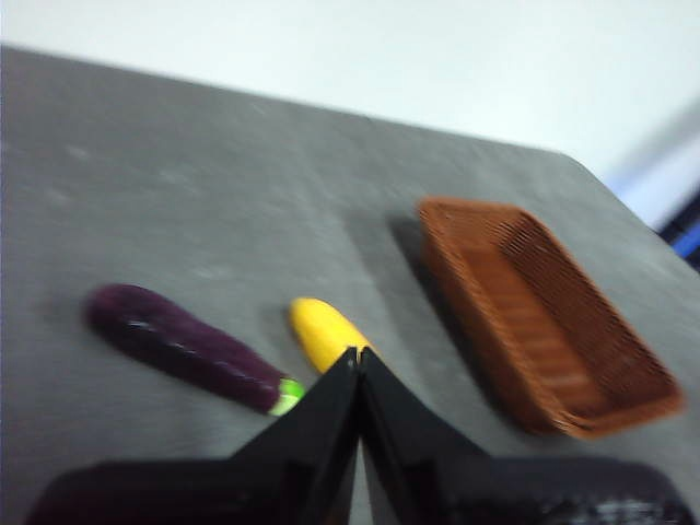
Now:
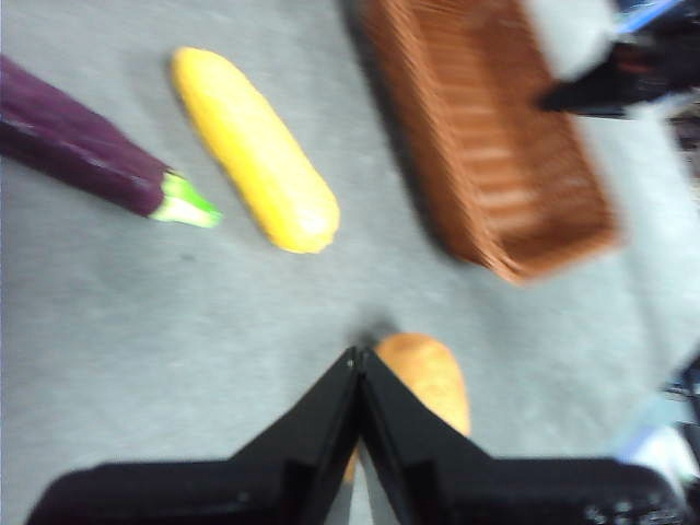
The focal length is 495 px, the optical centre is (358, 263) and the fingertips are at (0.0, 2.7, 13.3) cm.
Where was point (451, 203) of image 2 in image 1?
[512, 378]
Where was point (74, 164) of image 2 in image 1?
[223, 376]
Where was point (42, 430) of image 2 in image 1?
out of view
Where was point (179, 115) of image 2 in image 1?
[293, 343]
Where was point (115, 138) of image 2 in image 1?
[251, 357]
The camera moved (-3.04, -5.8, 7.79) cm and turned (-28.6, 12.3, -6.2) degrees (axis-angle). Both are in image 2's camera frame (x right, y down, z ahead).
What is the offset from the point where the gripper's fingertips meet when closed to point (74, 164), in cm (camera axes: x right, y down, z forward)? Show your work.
Match in image 1: (223, 376)
Lens distortion: small
Without the rotation = (223, 376) rotated by (28.6, -12.3, 6.2) degrees = (95, 98)
Disparity in y = 98 - 164 = -66 px
Pixels from centre = 98 - 263 = -165 px
Depth = (focal length * move down - pixels from centre * move ahead) / disparity = (495 * (-5.8) - (-165) * 7.79) / (-66) = (-2871 - (-1285.35)) / (-66) = -1585.65 / (-66) = 24.0 cm
Right of the camera = (x - centre x) * depth / focal length = (74 - 358) * 24.0 / 495 = -13.8 cm
Down from the camera = (y - centre y) * depth / focal length = (164 - 263) * 24.0 / 495 = -4.8 cm
Offset = (right, down, depth) - fingertips = (-13.8, -4.8, 24.0) - (0.0, 2.7, 13.3) = (-13.8, -7.5, 10.7) cm
Is that point where the fingertips would close? no
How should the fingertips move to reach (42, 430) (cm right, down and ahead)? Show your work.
Match in image 1: out of view, so can't triangulate
Depth by eye ≈ 21.6 cm
Right of the camera = (x - centre x) * depth / focal length = (42 - 358) * 21.6 / 495 = -13.8 cm
Down from the camera = (y - centre y) * depth / focal length = (430 - 263) * 21.6 / 495 = 7.3 cm
Offset = (right, down, depth) - fingertips = (-13.8, 7.3, 21.6) - (0.0, 2.7, 13.3) = (-13.8, 4.6, 8.3) cm
Is that point where the fingertips would close? no
